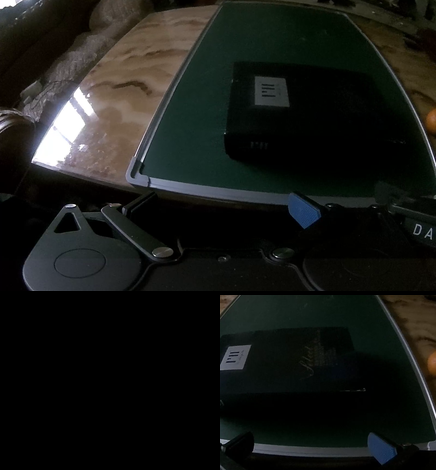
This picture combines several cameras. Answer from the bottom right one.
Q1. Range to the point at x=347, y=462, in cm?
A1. 23.2

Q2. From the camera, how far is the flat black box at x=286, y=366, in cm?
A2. 27.5

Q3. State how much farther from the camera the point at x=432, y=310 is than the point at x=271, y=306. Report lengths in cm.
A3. 10.7

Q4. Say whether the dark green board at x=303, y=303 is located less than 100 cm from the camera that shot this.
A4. Yes

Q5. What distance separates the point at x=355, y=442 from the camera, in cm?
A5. 25.9

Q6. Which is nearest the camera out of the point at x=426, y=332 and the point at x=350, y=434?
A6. point at x=350, y=434

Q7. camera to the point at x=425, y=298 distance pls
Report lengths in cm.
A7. 74.0

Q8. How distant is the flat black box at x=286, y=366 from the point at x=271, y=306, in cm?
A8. 36.4

